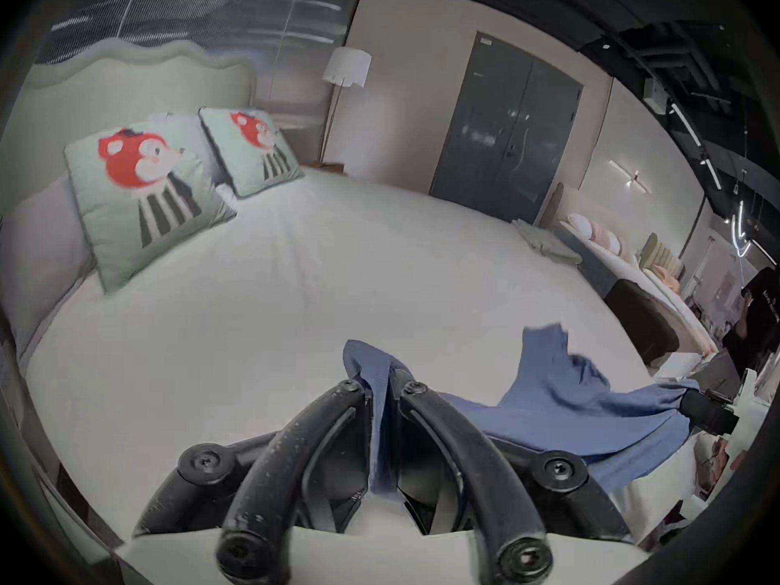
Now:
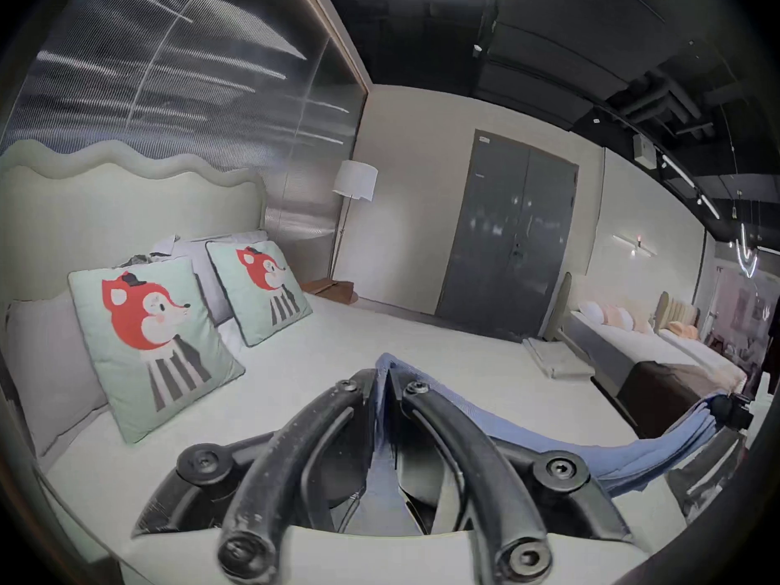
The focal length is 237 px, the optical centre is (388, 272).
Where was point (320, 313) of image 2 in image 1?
[312, 178]
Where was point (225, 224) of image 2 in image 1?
[217, 101]
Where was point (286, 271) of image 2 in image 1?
[277, 135]
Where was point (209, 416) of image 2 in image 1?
[197, 250]
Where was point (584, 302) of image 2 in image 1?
[574, 214]
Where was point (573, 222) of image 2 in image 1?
[571, 136]
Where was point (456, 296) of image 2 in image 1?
[447, 189]
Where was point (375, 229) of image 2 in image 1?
[366, 119]
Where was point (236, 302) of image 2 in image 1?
[229, 157]
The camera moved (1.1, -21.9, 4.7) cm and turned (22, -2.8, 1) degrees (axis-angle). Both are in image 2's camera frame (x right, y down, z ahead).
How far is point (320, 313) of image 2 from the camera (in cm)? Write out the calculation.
In image 1: (312, 178)
Lens distortion: too large to triangulate
Depth by eye ≈ 110.3 cm
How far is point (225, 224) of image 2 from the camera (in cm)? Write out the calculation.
In image 1: (217, 101)
Lens distortion: too large to triangulate
Depth by eye ≈ 98.7 cm
